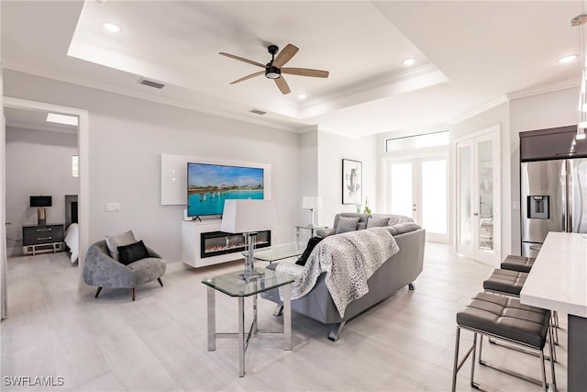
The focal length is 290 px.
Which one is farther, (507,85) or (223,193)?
(223,193)

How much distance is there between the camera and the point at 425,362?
223 centimetres

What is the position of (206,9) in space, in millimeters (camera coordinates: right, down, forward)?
(-844, -1813, 2824)

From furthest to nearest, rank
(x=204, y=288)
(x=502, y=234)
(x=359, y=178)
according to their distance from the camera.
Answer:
1. (x=359, y=178)
2. (x=502, y=234)
3. (x=204, y=288)

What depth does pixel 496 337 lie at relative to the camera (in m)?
1.60

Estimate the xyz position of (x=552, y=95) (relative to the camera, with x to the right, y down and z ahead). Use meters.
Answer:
(3.69, -1.44, 4.13)

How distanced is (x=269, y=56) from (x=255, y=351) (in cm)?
341

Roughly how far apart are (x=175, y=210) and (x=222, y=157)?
132 cm

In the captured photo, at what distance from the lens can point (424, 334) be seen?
2.66 m

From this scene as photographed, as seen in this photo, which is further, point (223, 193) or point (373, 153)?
point (373, 153)

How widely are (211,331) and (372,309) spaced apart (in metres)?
1.76

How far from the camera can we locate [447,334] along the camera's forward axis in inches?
105

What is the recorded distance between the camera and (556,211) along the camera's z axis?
390cm

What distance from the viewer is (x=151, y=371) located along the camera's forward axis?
7.02ft

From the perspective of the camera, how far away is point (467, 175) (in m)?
5.70

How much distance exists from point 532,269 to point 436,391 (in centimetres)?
101

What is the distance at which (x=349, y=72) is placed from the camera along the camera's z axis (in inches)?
170

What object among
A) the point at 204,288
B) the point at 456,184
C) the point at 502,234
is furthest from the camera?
the point at 456,184

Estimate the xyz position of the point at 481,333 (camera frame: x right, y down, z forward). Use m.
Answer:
(1.06, 0.77, 1.63)

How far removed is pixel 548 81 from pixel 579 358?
4377mm

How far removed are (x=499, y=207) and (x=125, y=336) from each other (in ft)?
17.8

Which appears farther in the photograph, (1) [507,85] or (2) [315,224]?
(2) [315,224]

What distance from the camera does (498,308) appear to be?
5.80 feet
